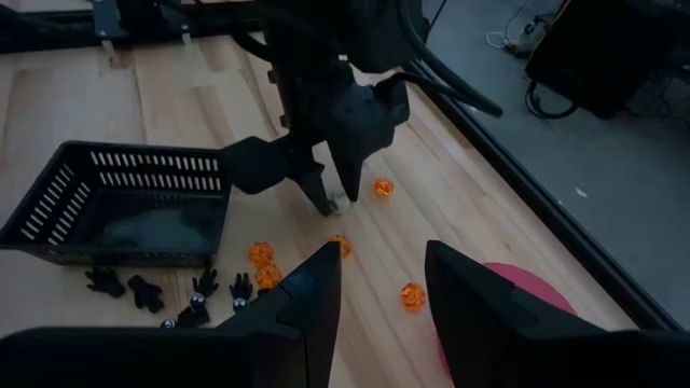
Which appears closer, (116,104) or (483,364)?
(483,364)

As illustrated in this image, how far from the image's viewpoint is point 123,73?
47.3cm

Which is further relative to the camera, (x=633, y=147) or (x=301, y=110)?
(x=633, y=147)

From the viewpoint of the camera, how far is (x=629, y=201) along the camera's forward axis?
1.671 meters

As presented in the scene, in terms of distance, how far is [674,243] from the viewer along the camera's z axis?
1541mm

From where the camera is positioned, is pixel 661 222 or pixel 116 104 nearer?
pixel 116 104

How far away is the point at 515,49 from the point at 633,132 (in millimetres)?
923

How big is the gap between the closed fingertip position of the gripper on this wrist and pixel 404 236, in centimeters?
26.0

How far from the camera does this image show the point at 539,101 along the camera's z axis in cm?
208.0

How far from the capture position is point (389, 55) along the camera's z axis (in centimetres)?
22.2

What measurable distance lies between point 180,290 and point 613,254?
5.606 ft

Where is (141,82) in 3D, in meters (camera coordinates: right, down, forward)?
(-0.278, -0.152, 0.465)

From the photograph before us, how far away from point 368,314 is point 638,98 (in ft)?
8.961

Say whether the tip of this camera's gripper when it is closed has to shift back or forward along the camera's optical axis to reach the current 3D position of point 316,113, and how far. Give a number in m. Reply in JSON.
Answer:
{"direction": "forward", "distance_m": 0.165}

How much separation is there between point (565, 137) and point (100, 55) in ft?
6.912

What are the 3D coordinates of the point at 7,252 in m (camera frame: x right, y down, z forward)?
(-0.292, 0.048, 0.296)

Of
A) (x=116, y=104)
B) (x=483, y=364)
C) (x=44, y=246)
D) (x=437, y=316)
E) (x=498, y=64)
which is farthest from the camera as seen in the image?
(x=498, y=64)

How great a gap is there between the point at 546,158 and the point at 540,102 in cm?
48.9

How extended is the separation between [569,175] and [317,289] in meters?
1.992

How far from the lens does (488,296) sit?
6.9 centimetres

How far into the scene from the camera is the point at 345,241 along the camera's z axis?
345 millimetres

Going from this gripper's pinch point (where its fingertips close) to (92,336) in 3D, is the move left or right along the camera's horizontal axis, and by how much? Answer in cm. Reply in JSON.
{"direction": "left", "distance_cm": 3.7}

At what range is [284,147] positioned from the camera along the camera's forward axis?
11.98 inches

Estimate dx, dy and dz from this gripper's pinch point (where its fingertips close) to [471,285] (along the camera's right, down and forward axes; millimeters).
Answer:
(15, 0, -35)

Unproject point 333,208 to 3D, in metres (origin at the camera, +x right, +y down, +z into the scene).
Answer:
(-0.017, 0.013, 0.373)

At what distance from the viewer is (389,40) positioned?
0.219 m

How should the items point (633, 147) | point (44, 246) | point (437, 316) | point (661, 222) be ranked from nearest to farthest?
1. point (437, 316)
2. point (44, 246)
3. point (661, 222)
4. point (633, 147)
